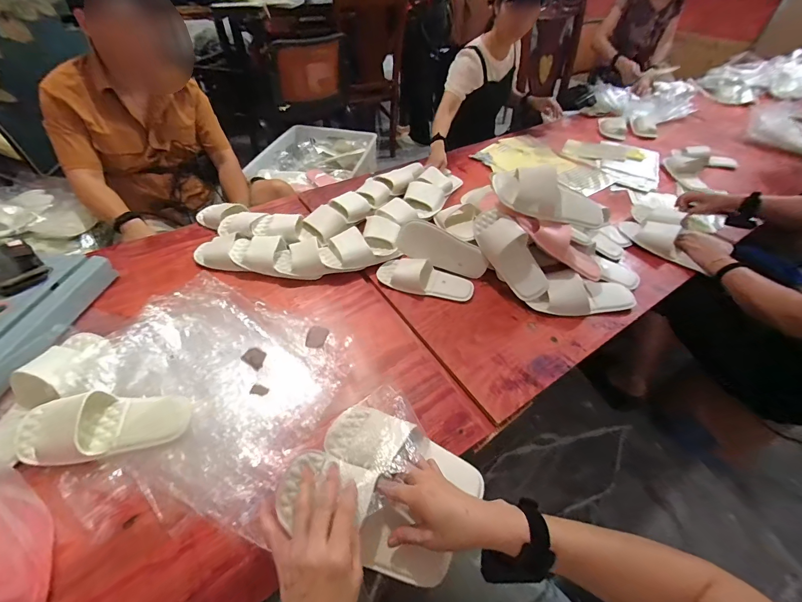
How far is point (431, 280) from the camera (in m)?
0.812
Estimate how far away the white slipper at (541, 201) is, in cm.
80.5
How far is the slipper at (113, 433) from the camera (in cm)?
55.8
